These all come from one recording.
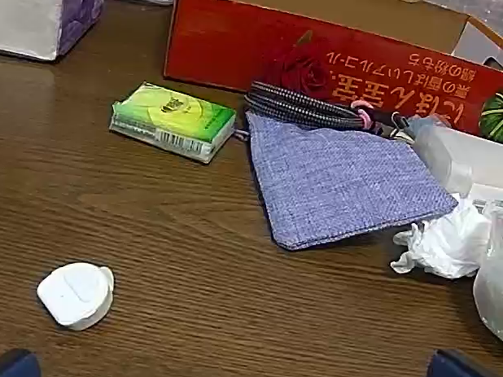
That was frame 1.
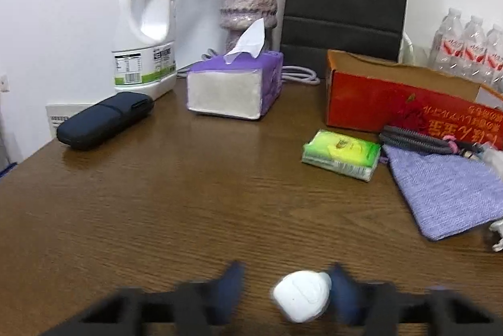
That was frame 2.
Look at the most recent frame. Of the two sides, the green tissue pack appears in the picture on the right.
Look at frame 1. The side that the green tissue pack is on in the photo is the left.
